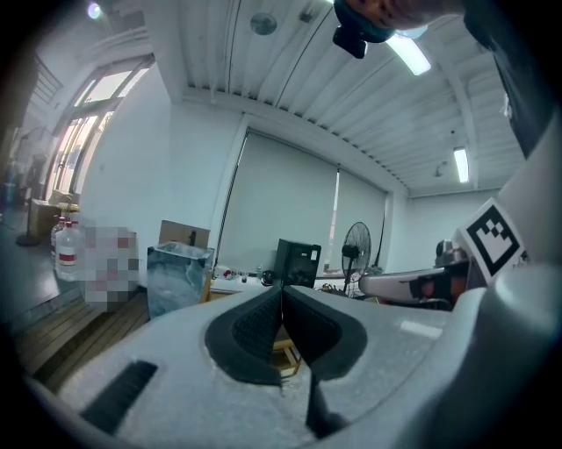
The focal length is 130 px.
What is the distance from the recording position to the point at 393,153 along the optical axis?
2.007 meters

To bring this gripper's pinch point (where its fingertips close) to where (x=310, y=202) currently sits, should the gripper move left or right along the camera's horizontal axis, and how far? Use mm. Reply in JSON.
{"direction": "right", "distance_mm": 468}

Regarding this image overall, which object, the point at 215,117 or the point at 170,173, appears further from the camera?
the point at 215,117

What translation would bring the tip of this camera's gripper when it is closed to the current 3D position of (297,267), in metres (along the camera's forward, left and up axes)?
(1.250, -0.158, -0.439)

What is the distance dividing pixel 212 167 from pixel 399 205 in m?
4.330

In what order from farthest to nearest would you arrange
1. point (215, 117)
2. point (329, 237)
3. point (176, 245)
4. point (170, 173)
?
point (329, 237) > point (215, 117) > point (170, 173) > point (176, 245)

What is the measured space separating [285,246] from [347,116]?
6.998 feet

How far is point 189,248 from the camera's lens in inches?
48.72

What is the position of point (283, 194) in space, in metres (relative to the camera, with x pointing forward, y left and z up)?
(1.998, -0.024, 0.409)

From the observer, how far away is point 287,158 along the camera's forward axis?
2.045 meters

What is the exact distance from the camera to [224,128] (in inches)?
60.59

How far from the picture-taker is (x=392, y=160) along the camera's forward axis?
219.6 centimetres

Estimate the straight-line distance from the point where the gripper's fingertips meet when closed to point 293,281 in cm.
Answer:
138.0

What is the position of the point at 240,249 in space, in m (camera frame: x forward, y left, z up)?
(1.773, 0.576, -0.399)

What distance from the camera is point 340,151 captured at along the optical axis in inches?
84.62

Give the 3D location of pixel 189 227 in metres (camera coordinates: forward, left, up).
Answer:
(1.360, 1.074, -0.078)

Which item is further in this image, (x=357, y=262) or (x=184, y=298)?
(x=357, y=262)

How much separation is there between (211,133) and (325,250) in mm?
2527

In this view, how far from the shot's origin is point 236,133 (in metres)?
1.586

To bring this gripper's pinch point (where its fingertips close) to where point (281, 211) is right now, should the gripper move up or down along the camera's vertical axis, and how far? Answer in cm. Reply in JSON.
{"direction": "up", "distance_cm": 19.1}

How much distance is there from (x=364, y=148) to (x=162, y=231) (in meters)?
3.560

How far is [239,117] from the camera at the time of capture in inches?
63.37

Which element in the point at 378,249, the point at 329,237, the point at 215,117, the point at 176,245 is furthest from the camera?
the point at 378,249

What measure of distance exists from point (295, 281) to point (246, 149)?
6.320ft

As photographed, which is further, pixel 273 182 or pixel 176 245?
pixel 273 182

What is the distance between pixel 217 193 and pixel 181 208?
474mm

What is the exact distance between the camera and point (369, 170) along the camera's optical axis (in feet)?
7.853
